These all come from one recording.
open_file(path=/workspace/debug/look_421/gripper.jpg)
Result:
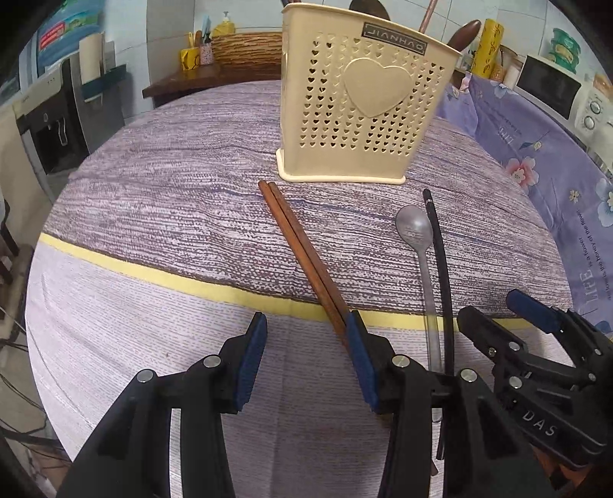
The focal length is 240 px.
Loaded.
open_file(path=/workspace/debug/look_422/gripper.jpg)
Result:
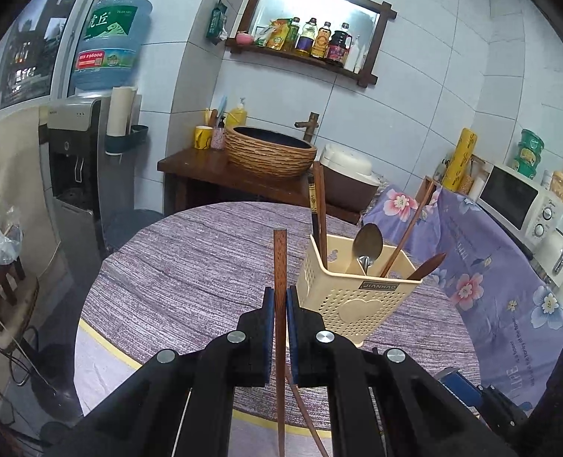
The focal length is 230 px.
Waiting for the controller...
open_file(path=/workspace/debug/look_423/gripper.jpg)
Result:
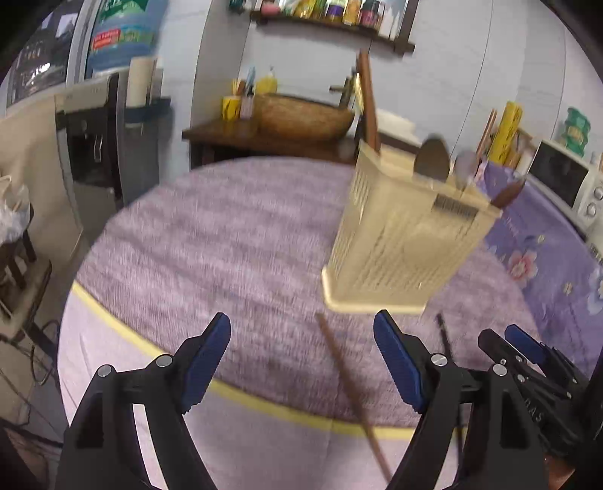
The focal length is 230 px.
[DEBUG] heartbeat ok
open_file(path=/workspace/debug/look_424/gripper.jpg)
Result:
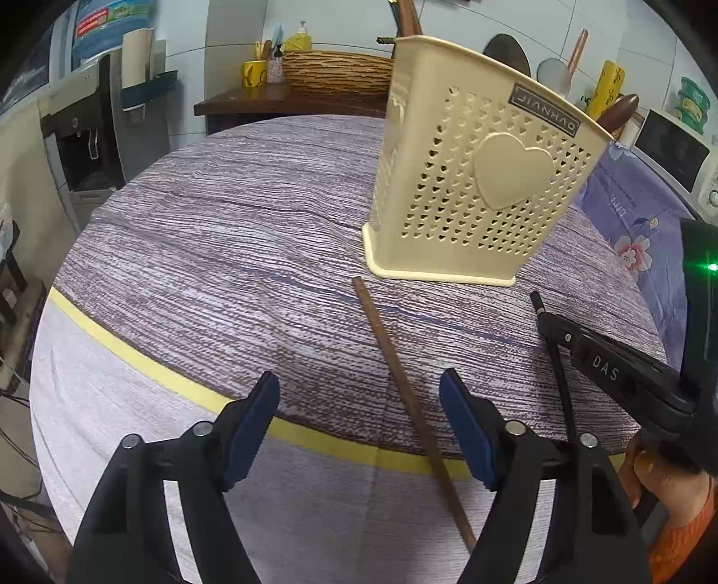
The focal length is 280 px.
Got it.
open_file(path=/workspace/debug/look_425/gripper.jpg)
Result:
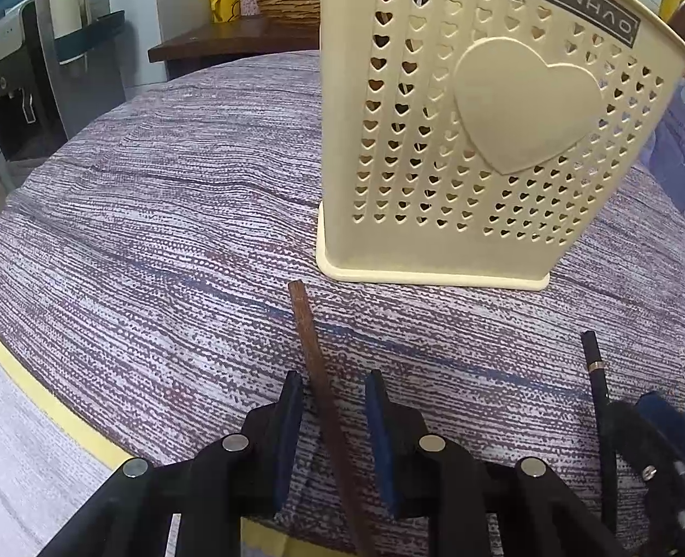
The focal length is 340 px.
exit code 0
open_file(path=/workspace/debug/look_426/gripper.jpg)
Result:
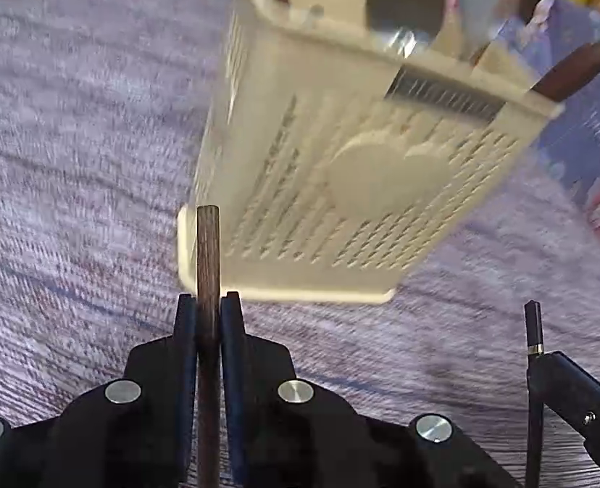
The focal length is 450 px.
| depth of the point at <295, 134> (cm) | 15.0 |
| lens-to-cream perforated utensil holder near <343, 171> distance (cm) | 17.0 |
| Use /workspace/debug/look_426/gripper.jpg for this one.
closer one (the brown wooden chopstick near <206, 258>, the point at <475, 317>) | brown wooden chopstick near <206, 258> |
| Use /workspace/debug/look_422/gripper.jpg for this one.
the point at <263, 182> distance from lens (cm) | 80.2 |
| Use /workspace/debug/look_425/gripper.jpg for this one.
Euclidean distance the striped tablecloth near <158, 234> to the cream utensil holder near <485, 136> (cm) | 17.0 |
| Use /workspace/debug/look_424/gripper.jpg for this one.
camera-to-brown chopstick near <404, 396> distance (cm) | 14.1 |
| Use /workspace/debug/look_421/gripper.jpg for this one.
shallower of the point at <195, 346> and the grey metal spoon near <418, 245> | point at <195, 346> |
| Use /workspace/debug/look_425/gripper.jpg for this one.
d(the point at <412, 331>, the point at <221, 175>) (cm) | 15.8 |
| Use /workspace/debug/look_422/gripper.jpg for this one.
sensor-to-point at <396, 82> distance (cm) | 90.4 |
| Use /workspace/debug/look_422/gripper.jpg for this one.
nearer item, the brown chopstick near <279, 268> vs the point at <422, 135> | brown chopstick near <279, 268> |
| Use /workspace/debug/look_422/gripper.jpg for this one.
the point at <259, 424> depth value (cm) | 18.4 |
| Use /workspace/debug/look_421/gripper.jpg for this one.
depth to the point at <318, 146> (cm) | 18.1 |
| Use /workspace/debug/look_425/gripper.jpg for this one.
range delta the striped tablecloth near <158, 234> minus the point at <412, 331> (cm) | 2.5 |
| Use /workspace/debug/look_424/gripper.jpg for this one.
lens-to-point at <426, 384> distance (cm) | 14.8 |
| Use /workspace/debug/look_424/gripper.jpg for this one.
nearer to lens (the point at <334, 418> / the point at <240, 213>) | point at <334, 418> |
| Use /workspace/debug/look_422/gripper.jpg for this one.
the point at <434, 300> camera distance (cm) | 45.2 |
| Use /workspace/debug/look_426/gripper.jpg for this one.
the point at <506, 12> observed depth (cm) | 18.8 |
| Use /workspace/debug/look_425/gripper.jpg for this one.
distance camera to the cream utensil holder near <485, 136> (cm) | 9.6 |
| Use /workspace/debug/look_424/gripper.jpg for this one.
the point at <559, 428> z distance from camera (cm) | 13.6 |
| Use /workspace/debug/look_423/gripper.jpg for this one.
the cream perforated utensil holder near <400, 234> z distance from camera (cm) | 16.8 |
